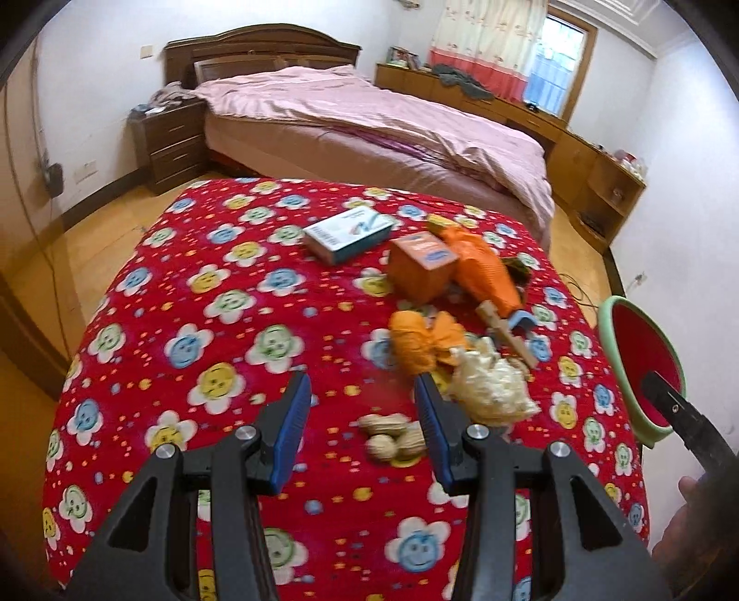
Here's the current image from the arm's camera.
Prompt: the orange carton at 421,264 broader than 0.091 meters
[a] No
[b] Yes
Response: a

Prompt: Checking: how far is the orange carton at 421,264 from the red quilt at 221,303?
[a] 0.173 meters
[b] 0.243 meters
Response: a

